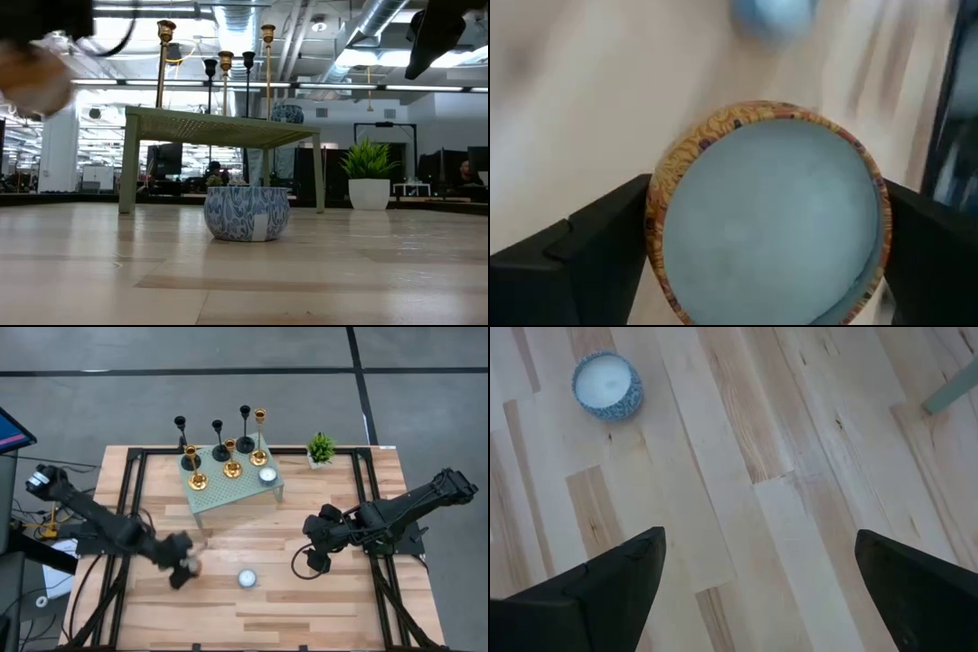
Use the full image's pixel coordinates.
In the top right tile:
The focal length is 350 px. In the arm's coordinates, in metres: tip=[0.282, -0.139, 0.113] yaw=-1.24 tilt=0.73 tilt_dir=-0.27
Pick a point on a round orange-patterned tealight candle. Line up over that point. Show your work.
Round orange-patterned tealight candle: pixel (769, 218)
Where the gripper would land: (759, 193)
Gap right in the image: about -0.008 m, after correcting for the viewing angle (in raw pixels, the point is right of the landing spot)
Gap up in the image: about -0.007 m
Image right, in the arm's axes = (cos(yaw), sin(yaw)) = (cos(-1.24), sin(-1.24)) = (0.325, -0.946)
Image up, in the arm's axes = (-sin(yaw), cos(yaw)) = (0.946, 0.325)
Move = gap right * image right + gap up * image up = -0.008 * (0.325, -0.946) + (-0.007) * (0.946, 0.325) = (-0.009, 0.005) m
Target = tip + move = (0.282, -0.139) + (-0.009, 0.005) = (0.273, -0.134) m
Distance to move = sqrt((-0.009)^2 + 0.005^2) = 0.010 m
Lined up already (within 0.02 m)? 0.010 < 0.02, so yes
